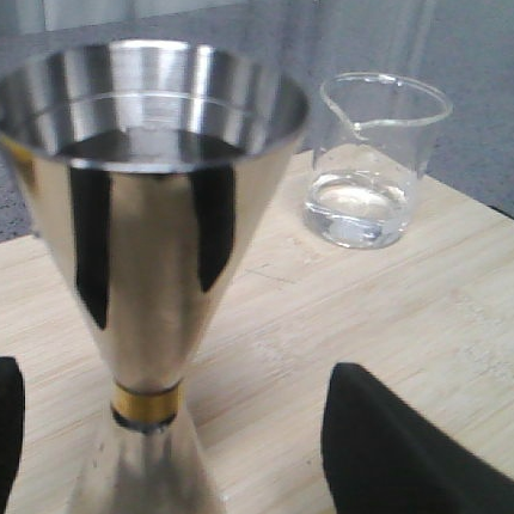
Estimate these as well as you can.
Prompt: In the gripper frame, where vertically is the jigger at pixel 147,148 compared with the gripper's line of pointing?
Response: Moving 2.0 inches up aligns it.

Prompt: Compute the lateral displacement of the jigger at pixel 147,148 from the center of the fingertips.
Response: Approximately 0.2 inches to the left.

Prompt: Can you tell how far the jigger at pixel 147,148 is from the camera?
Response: It's 4.0 inches away.

